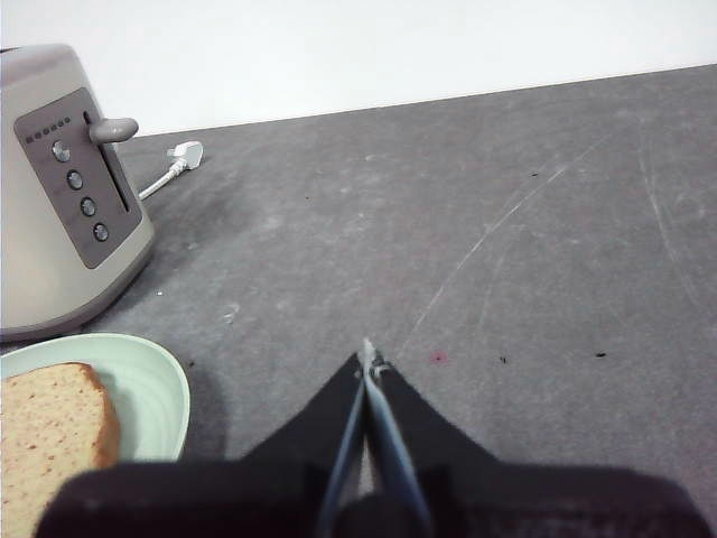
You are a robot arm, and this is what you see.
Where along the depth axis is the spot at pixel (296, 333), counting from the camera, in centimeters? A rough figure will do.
Maybe 34 cm.
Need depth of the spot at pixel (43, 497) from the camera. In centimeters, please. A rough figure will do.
The camera is 23 cm from the spot at pixel (43, 497).
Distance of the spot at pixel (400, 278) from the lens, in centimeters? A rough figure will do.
The spot at pixel (400, 278) sits about 38 cm away.
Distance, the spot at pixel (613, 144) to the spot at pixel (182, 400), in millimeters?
Best guess: 465 mm.
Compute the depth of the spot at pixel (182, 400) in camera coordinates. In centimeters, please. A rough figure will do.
27 cm.
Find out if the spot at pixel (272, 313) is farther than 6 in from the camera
yep
